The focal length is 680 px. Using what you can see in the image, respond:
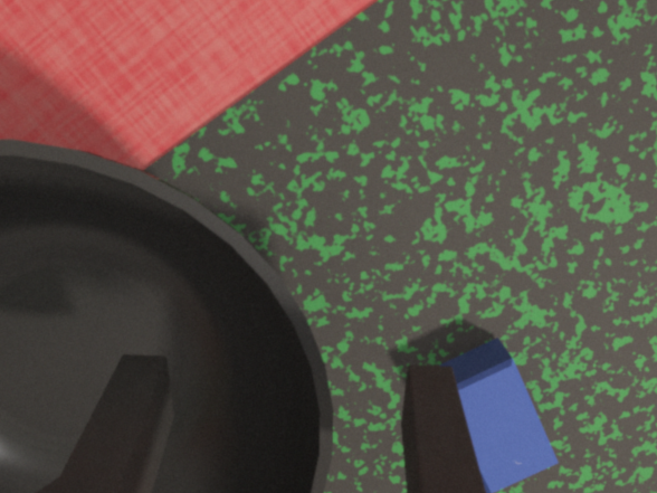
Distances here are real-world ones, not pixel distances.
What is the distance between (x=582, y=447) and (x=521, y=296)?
0.06 m

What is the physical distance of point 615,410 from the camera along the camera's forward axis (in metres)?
0.21

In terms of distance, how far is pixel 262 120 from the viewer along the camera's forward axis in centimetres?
17.3

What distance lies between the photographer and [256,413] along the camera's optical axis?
0.18 meters

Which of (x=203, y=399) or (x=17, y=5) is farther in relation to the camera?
(x=203, y=399)

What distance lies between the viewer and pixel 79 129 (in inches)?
6.71

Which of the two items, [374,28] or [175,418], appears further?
[175,418]

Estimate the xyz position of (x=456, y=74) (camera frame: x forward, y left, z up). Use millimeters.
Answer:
(174, -33, 44)

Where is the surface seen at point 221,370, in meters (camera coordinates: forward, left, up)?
(0.187, 0.029, -0.034)

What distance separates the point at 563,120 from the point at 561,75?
0.01m

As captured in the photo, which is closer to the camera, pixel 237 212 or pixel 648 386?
pixel 237 212

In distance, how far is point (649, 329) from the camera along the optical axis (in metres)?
0.20

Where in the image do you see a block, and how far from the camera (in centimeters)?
[500, 417], 19.1 centimeters

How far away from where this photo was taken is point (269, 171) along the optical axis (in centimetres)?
17.8

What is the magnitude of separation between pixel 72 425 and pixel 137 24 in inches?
4.37

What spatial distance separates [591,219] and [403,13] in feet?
0.26

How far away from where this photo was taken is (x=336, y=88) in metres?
0.17

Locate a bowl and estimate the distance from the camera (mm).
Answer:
[139,292], 181 mm

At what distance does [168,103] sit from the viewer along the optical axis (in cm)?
17.0
